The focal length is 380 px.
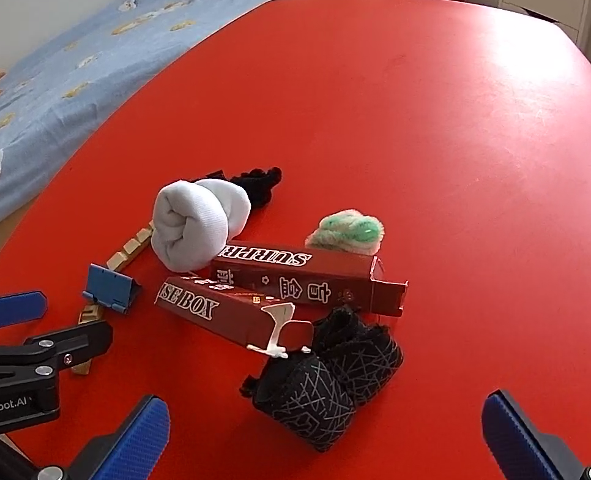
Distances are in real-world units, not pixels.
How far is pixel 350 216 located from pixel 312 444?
0.107 meters

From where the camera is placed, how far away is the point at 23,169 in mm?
529

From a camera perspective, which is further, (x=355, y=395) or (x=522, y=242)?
(x=522, y=242)

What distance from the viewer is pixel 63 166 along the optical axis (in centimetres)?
32.2

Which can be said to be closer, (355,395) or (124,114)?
(355,395)

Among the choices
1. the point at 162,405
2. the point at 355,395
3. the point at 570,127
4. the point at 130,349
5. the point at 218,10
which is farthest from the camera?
the point at 218,10

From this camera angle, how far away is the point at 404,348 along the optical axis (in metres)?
0.154

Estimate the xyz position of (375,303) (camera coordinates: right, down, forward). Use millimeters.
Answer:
(35, 28, 163)

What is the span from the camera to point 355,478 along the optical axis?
4.76 inches

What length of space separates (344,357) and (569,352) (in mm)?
111

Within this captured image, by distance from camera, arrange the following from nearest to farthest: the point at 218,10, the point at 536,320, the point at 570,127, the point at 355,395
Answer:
the point at 355,395 → the point at 536,320 → the point at 570,127 → the point at 218,10

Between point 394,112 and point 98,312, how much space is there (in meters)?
0.247

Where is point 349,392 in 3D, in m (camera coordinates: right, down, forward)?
(0.019, 0.053, 0.125)

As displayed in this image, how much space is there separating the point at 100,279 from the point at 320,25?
418 millimetres

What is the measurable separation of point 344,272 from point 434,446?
0.083m

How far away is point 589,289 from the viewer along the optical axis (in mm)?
152

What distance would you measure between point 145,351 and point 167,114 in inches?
9.65

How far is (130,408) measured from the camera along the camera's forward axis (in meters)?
0.155

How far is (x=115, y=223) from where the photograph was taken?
0.244 m

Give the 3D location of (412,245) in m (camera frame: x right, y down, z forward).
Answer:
(0.060, 0.002, 0.189)

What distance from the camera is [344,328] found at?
12.7 centimetres

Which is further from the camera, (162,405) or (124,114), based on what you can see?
(124,114)

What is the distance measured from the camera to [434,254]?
0.602ft
